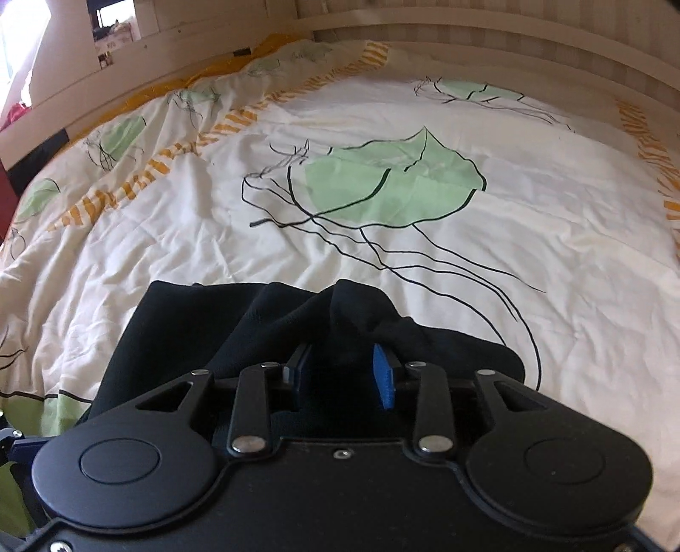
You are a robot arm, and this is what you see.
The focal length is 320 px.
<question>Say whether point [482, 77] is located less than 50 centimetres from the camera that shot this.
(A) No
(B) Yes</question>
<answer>(A) No</answer>
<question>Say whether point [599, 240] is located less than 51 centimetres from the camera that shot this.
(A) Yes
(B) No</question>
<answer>(A) Yes</answer>
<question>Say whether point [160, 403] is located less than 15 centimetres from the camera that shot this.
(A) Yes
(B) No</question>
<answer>(A) Yes</answer>
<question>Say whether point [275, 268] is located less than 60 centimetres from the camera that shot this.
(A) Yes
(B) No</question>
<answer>(A) Yes</answer>
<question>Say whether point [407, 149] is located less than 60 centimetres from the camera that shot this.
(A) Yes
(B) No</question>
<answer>(A) Yes</answer>
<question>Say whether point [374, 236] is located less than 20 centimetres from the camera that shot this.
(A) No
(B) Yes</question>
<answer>(A) No</answer>
